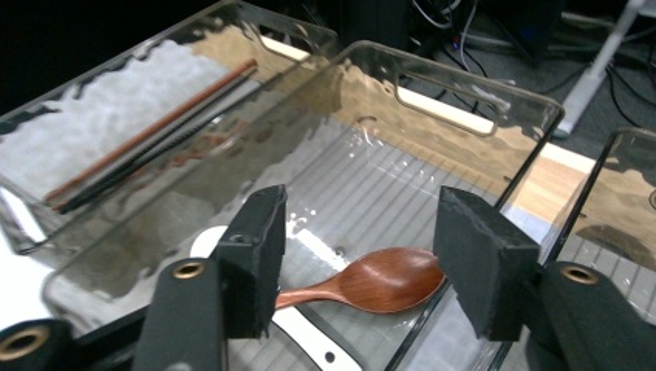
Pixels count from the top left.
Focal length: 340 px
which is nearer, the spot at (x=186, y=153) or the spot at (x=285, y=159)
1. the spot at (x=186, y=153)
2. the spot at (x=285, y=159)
1. the spot at (x=186, y=153)
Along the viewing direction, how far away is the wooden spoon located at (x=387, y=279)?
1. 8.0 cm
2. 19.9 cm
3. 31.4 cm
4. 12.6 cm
2. 19.9 cm
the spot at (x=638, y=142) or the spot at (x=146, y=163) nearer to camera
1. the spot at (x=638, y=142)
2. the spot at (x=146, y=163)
1. the spot at (x=638, y=142)
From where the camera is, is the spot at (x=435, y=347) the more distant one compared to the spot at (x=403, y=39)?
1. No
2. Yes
1. No
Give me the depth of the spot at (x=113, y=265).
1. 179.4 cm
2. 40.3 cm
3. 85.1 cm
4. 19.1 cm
4. 19.1 cm
